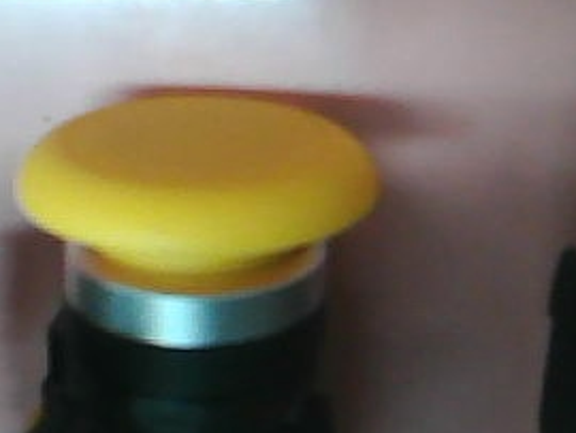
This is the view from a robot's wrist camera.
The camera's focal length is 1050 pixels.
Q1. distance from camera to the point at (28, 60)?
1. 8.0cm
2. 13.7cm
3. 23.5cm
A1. 2

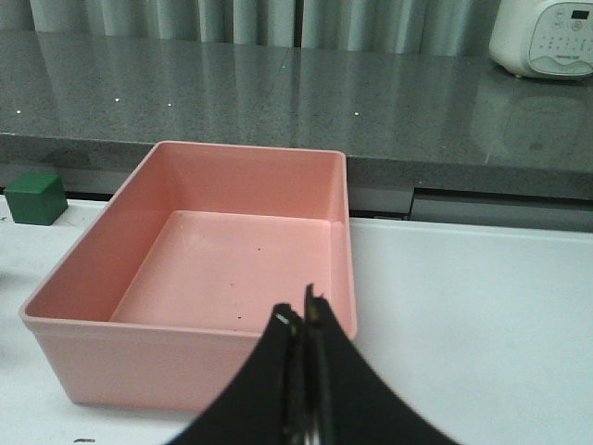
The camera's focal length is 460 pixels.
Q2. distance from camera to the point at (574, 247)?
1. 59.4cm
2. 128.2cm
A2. 1

